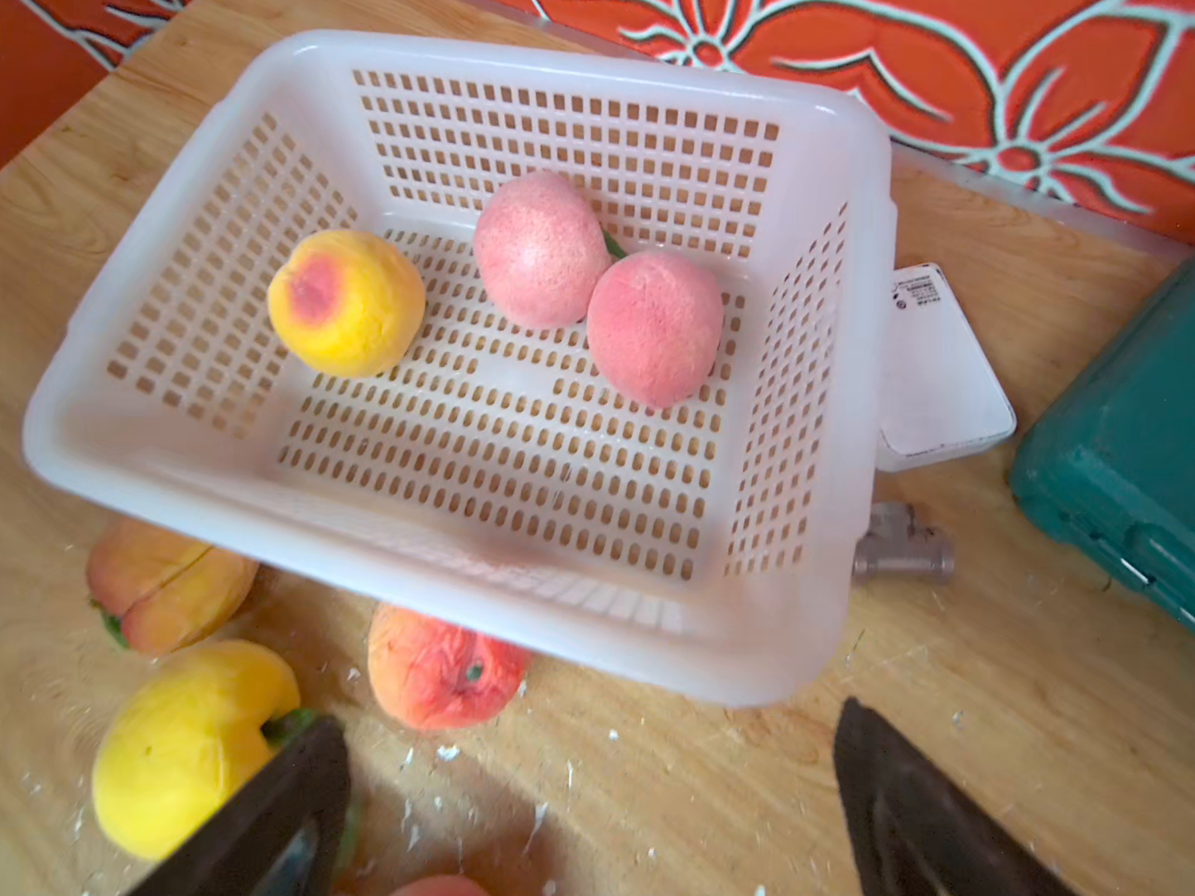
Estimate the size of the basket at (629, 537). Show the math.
Physical span ≈ 36.2 cm
Edges: (139, 213), (876, 426)
Apparent span = √((876 − 139)² + (426 − 213)²) = 767 px
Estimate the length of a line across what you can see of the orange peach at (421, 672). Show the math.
Physical span ≈ 6.3 cm
Edges: (368, 655), (509, 701)
Apparent span = √((509 − 368)² + (701 − 655)²) = 148 px
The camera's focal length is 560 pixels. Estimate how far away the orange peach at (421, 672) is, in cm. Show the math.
Distance from the camera = focal length × physical span / apparent span = 560 × 6.3 / 148 = 23.8 cm
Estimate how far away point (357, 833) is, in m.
0.27
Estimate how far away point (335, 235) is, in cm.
30.0
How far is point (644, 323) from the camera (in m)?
0.27
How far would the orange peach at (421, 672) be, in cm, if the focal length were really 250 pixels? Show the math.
Distance from the camera = focal length × physical span / apparent span = 250 × 6.3 / 148 = 10.6 cm
